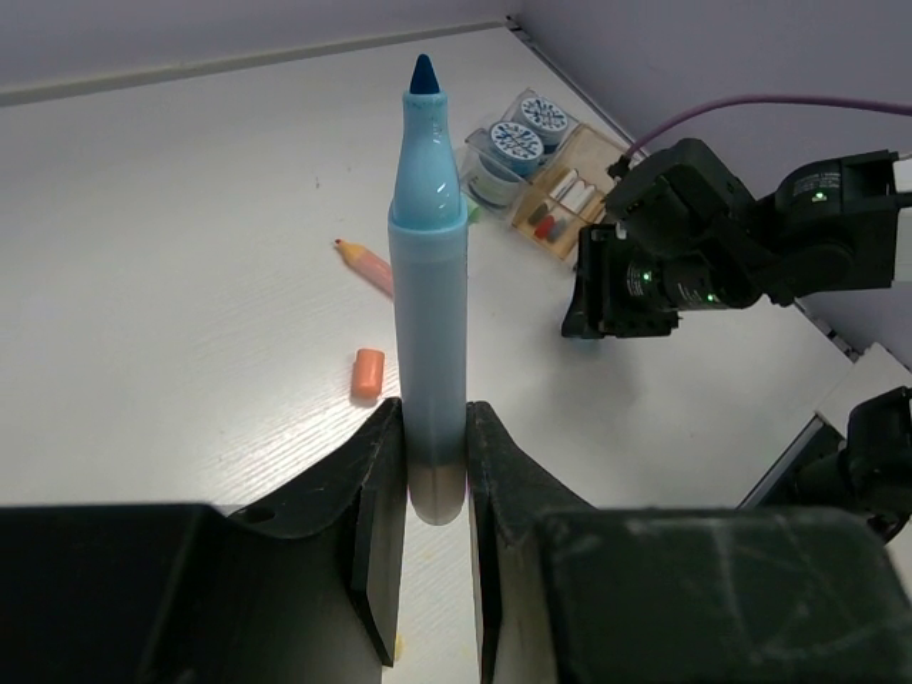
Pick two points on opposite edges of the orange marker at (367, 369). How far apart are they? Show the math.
Physical span ≈ 4.1 cm
Endpoints: (365, 398), (370, 349)
Span in the image = √((370 − 365)² + (398 − 349)²) = 49 px
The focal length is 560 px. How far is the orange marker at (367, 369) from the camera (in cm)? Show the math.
Depth = focal length × physical span / span in the image = 560 × 4.1 / 49 = 46.9 cm
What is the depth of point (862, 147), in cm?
63.8
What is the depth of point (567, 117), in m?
0.652
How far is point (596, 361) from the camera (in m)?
0.561
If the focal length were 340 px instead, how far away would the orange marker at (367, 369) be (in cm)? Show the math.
Depth = focal length × physical span / span in the image = 340 × 4.1 / 49 = 28.4 cm
